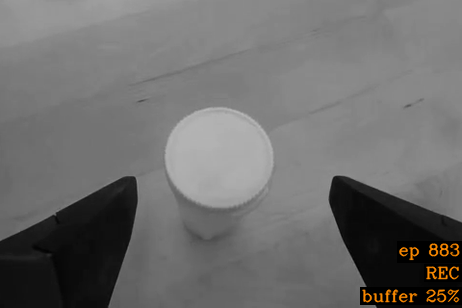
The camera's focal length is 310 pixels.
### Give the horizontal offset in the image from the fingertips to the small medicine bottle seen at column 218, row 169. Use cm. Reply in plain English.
The lateral shift required before the jaws line up with the small medicine bottle seen at column 218, row 169 is 0.6 cm to the left.

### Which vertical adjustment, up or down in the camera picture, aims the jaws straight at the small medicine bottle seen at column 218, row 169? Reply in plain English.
Aiming the end effector at the small medicine bottle seen at column 218, row 169 requires, in the camera image, a move up.

